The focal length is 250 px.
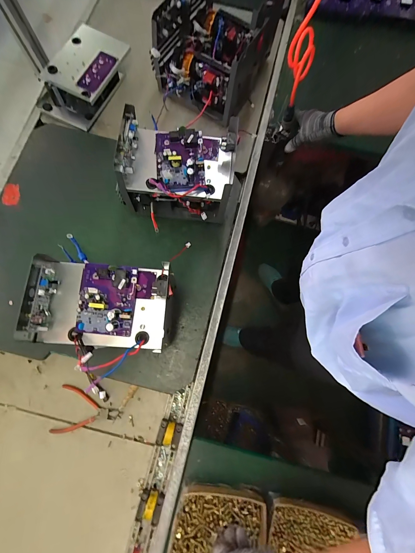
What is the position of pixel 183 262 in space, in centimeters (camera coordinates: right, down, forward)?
(-6.3, -3.8, 65.3)

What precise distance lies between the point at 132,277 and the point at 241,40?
72.4 cm

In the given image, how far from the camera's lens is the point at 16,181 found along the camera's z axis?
65.6 centimetres

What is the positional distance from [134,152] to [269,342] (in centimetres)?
88.3

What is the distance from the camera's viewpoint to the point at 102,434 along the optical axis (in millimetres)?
608

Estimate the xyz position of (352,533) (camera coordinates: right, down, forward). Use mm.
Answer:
(275, 486, 473)

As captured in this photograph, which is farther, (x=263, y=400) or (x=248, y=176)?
(x=263, y=400)

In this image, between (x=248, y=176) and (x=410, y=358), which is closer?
(x=410, y=358)

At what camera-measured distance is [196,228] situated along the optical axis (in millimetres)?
649

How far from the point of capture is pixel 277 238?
1.386 m

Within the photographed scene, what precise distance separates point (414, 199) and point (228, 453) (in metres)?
0.577

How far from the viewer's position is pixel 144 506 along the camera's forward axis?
0.534m

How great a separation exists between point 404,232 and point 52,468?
0.819 metres

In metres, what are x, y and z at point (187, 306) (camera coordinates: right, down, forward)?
(-0.049, 0.072, 0.604)

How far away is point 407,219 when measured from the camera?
228 mm

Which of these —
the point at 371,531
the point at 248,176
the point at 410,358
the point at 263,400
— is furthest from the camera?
the point at 263,400

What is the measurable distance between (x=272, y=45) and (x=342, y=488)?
1.225 m

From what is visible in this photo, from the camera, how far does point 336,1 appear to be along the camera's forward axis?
84.1 centimetres

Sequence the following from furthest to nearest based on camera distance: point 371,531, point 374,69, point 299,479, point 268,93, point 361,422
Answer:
point 361,422 → point 374,69 → point 268,93 → point 299,479 → point 371,531

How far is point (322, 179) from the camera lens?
1286 mm

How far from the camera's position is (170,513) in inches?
20.07

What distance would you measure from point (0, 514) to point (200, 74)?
1.172 metres

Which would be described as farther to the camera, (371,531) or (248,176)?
(248,176)
